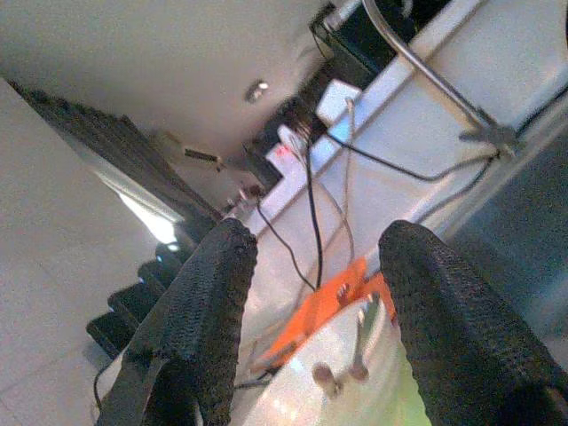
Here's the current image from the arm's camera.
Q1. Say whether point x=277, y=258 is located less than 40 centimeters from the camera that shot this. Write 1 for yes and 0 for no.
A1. 0

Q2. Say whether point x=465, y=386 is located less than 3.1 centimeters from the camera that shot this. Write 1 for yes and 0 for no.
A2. 0

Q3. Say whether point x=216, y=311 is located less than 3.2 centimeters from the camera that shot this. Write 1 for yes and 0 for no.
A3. 0

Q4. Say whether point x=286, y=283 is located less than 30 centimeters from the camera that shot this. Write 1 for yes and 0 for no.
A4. 0

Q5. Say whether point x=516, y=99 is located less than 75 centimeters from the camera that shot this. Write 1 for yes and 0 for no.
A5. 1

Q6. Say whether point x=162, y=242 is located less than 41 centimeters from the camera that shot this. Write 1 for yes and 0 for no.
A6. 0

